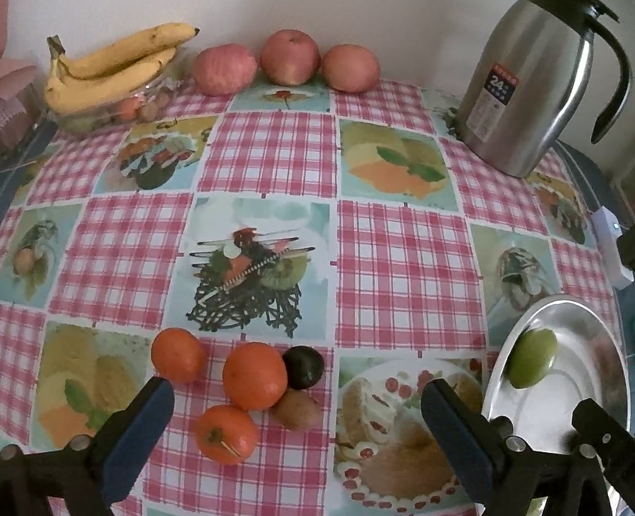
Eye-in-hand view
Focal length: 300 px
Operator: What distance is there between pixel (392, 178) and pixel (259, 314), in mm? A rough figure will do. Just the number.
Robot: 174
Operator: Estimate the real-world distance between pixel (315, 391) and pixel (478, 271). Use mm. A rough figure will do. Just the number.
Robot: 169
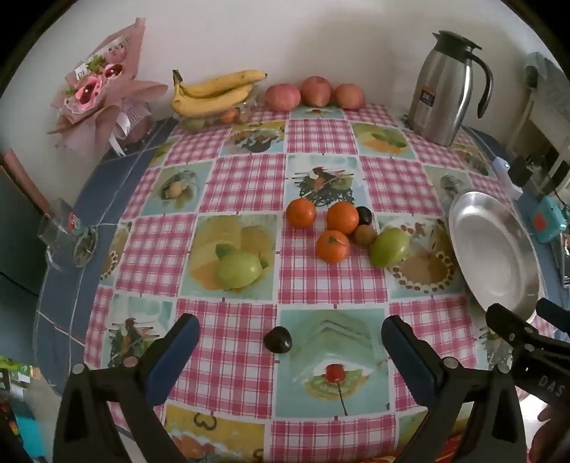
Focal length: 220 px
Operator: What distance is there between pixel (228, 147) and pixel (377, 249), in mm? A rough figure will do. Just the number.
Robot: 313
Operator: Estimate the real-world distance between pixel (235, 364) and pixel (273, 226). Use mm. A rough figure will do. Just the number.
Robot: 172
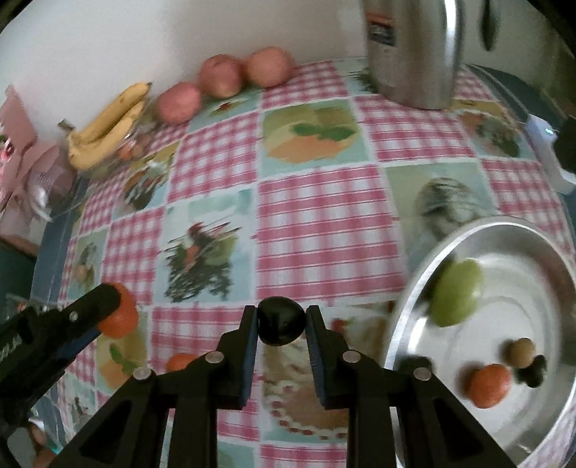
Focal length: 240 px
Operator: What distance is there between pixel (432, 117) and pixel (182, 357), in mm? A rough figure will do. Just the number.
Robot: 370
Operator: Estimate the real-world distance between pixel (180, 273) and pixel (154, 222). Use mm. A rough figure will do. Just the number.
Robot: 88
